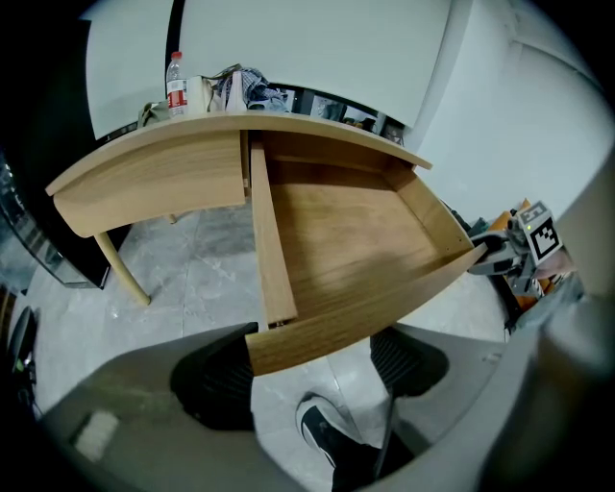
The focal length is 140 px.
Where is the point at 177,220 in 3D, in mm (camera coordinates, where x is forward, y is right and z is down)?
(578, -663, -138)

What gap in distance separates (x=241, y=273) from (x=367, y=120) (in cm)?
166.5

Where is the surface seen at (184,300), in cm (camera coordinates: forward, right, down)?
(37.2, -40.3, 17.1)

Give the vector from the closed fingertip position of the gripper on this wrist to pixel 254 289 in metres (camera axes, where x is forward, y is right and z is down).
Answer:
(0.345, -0.189, 0.086)

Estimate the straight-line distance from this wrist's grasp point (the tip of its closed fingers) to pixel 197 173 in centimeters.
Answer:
23.3

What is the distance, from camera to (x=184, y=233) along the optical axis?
1.775ft

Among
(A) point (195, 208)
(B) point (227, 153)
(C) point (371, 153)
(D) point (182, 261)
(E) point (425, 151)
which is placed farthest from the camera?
(E) point (425, 151)

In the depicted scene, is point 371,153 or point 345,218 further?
point 371,153

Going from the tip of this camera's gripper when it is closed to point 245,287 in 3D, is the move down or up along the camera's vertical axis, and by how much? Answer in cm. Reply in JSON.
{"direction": "down", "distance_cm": 8.0}

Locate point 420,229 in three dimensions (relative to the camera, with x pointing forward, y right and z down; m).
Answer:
(0.262, 0.235, -0.039)

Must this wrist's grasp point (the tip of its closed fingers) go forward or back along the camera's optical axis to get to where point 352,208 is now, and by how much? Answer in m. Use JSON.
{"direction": "forward", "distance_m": 0.122}

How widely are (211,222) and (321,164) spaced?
1.924 feet

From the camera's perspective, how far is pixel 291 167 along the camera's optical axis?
0.823ft

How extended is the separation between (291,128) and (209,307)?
50.0cm

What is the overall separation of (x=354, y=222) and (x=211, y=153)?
0.223 metres

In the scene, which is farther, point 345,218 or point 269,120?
point 345,218

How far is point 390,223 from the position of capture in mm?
240

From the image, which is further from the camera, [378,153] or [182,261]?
[182,261]

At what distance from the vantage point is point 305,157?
26.2 cm

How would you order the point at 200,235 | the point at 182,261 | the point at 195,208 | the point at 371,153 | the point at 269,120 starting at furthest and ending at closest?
the point at 200,235, the point at 182,261, the point at 371,153, the point at 195,208, the point at 269,120

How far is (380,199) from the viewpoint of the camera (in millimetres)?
272

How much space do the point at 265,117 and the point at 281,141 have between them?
11.6cm

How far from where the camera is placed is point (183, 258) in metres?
0.464

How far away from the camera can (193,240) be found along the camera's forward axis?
526 millimetres

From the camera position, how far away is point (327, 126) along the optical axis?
145 mm

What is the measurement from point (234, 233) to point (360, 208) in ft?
1.767

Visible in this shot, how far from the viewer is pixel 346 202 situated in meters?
0.236
